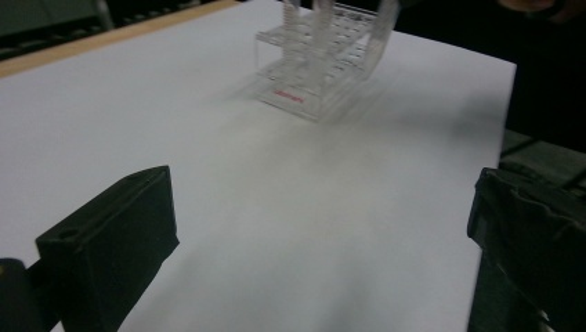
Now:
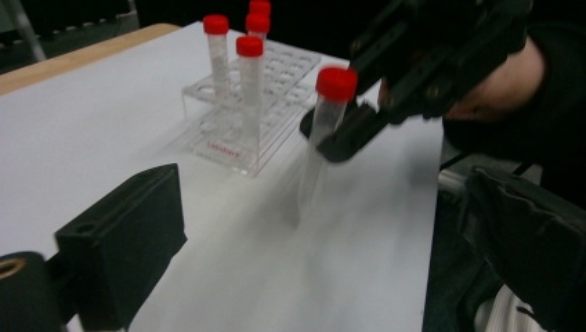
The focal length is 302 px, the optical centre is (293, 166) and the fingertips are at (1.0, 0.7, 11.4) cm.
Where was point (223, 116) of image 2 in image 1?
[291, 61]
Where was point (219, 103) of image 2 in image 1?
[287, 50]
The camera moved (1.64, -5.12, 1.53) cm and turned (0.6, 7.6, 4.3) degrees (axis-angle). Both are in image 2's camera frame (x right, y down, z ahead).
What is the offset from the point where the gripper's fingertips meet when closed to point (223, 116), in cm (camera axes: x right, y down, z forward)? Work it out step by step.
Same point in image 1: (291, 61)
Lens distortion: small
With the camera's turn undone = (291, 61) rotated by (-0.6, -7.6, -4.3) degrees = (243, 65)
Shift in y = 65 - 116 = -51 px
Pixels from centre = 65 - 166 = -101 px
Depth = (focal length · move down - pixels from centre · move ahead) / shift = (302 · (-5.12) - (-101) · 1.53) / (-51) = (-1546.24 - (-154.53)) / (-51) = -1391.71 / (-51) = 27.3 cm
Right of the camera = (x - centre x) · depth / focal length = (223 - 293) · 27.3 / 302 = -6.3 cm
Down from the camera = (y - centre y) · depth / focal length = (116 - 166) · 27.3 / 302 = -4.5 cm
From the fingertips = (right, down, depth) - fingertips = (-6.3, -4.5, 27.3) - (1.0, 0.7, 11.4) = (-7.3, -5.2, 15.9) cm
Between the fingers? no
